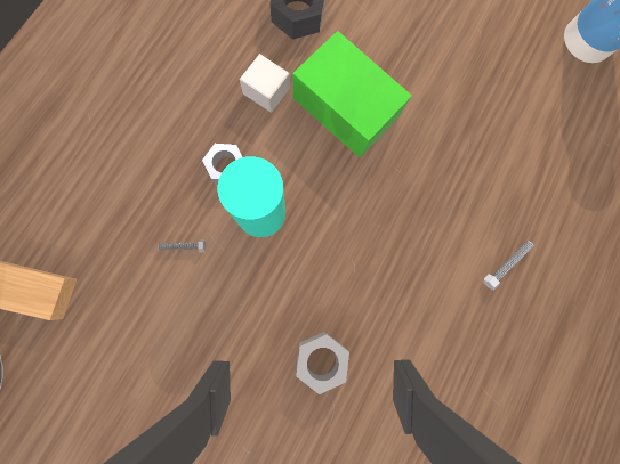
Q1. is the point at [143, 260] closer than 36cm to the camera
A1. Yep.

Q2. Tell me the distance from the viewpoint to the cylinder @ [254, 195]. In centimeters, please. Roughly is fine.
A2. 20cm.

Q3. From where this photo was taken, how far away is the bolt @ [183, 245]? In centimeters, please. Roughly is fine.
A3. 26cm.

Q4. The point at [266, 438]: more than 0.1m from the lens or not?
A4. Yep.

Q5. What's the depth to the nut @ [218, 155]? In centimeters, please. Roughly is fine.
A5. 27cm.

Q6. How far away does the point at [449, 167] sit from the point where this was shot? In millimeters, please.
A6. 284mm.

